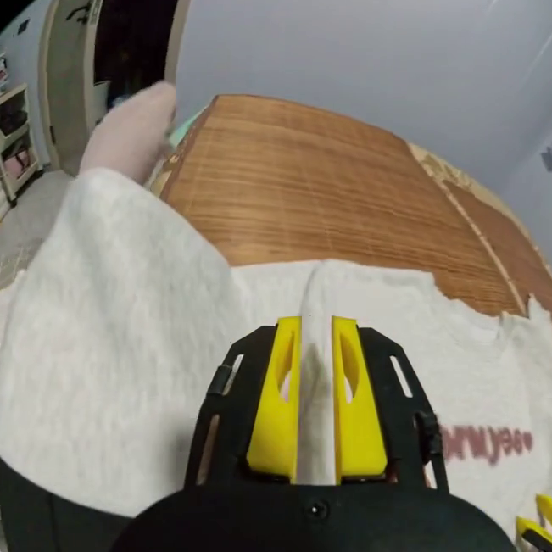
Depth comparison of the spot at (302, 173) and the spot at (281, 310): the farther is the spot at (302, 173).
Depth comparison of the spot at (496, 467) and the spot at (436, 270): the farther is the spot at (436, 270).
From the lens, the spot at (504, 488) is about 14.4 cm away.
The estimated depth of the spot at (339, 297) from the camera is 30.1 cm.
